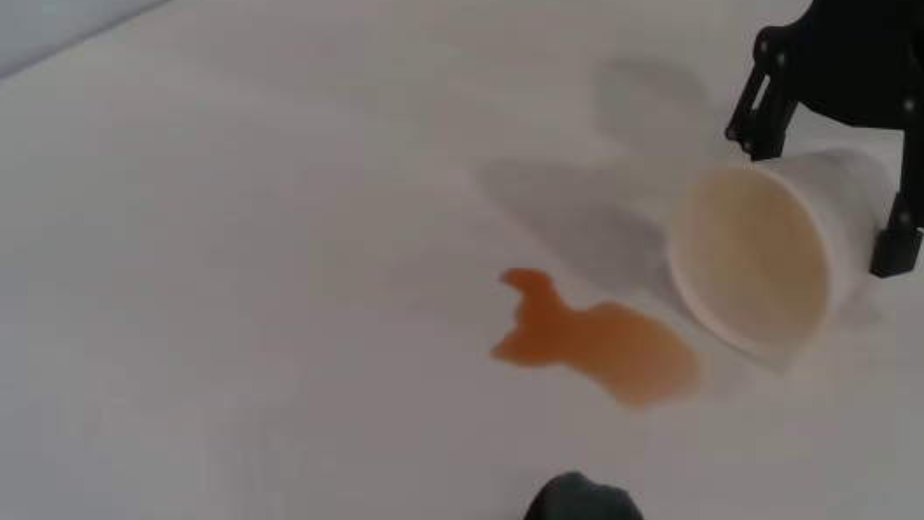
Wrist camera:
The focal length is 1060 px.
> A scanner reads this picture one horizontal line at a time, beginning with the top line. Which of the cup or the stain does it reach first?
The cup
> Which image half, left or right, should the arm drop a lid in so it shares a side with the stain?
Right
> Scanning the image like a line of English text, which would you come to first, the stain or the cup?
The stain
